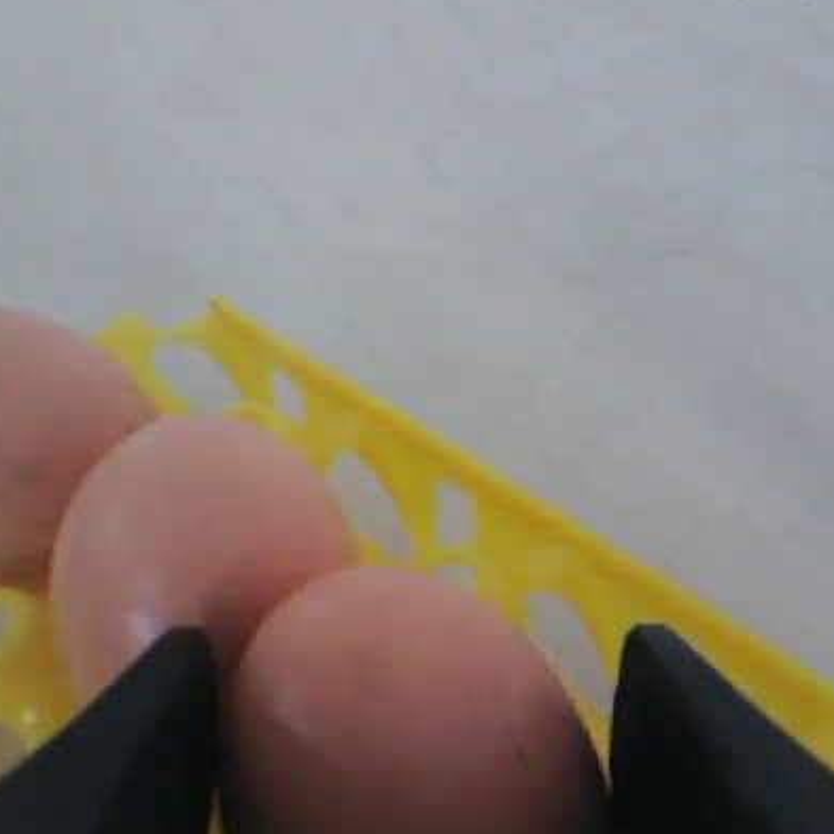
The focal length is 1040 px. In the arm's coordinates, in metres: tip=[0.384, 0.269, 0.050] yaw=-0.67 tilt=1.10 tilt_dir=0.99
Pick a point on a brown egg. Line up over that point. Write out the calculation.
Brown egg: at (414, 794)
Spot straight below the gripper: (418, 699)
Error right in the picture ≈ 0.002 m
Error up in the picture ≈ -0.017 m
Picture right, in the arm's axes = (cos(yaw), sin(yaw)) = (cos(-0.67), sin(-0.67)) = (0.784, -0.621)
Picture up, in the arm's axes = (-sin(yaw), cos(yaw)) = (0.621, 0.784)
Move = error right · picture right + error up · picture up = 0.002 · (0.784, -0.621) + (-0.017) · (0.621, 0.784) = (-0.009, -0.015) m
Target = tip + move = (0.384, 0.269) + (-0.009, -0.015) = (0.375, 0.254) m
Length of the move = √((-0.009)² + (-0.015)²) = 0.017 m
Lined up to begin with (within 0.02 m)? 0.017 < 0.02, so yes
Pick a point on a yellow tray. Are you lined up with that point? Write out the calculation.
Yellow tray: at (527, 559)
Spot straight below the gripper: (418, 699)
Error right in the picture ≈ 0.012 m
Error up in the picture ≈ 0.058 m
Picture right, in the arm's axes = (cos(yaw), sin(yaw)) = (cos(-0.67), sin(-0.67)) = (0.784, -0.621)
Picture up, in the arm's axes = (-sin(yaw), cos(yaw)) = (0.621, 0.784)
Move = error right · picture right + error up · picture up = 0.012 · (0.784, -0.621) + 0.058 · (0.621, 0.784) = (0.045, 0.038) m
Target = tip + move = (0.384, 0.269) + (0.045, 0.038) = (0.429, 0.307) m
Length of the move = √(0.045² + 0.038²) = 0.059 m
Lined up (within 0.02 m)? 0.059 ≥ 0.02, so no
